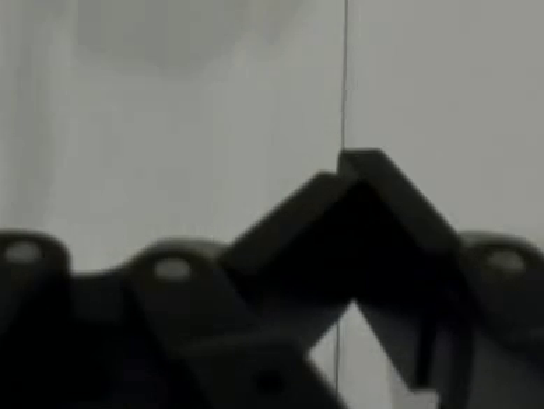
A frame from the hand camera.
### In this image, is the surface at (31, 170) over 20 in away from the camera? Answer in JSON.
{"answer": false}

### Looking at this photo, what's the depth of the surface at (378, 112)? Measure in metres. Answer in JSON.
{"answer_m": 0.327}

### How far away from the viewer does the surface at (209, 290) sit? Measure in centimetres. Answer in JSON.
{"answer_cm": 12.4}

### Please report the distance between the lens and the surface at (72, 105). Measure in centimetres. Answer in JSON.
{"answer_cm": 28.3}

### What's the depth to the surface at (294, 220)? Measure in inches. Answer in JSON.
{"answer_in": 5.7}

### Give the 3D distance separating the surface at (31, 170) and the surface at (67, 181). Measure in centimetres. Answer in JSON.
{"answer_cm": 1.1}

